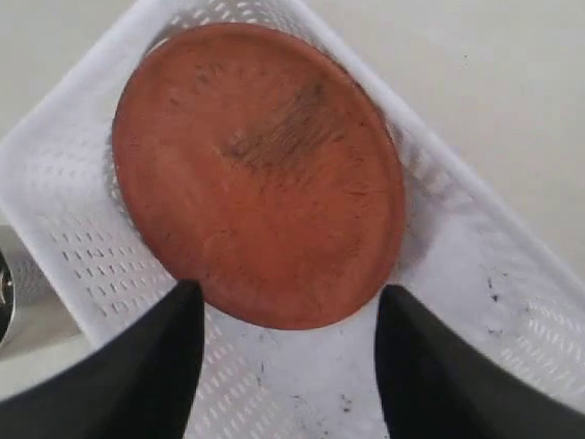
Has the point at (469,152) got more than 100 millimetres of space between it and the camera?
Yes
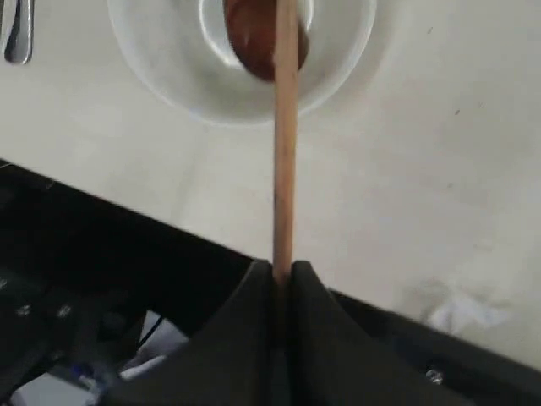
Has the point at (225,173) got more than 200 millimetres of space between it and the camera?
Yes
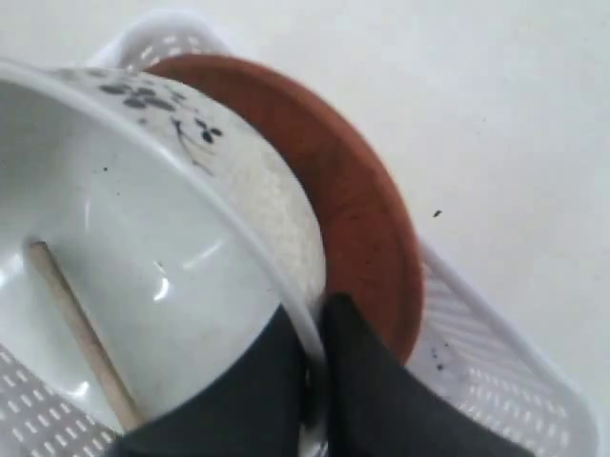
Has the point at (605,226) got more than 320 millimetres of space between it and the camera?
No
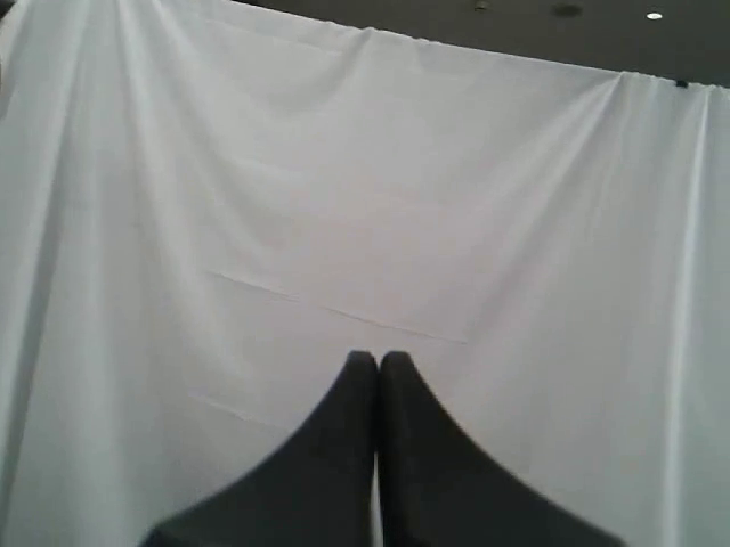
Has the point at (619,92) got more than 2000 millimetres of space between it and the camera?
No
